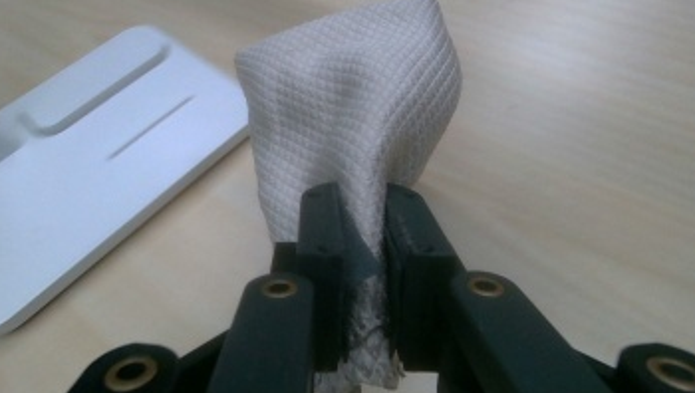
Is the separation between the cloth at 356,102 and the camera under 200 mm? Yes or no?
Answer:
yes
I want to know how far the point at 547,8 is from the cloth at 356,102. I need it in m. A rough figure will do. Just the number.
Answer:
0.24
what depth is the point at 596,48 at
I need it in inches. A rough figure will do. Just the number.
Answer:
10
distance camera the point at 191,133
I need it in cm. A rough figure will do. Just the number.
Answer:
22
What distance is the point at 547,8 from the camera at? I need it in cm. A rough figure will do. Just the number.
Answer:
28
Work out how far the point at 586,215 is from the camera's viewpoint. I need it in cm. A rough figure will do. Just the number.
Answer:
20
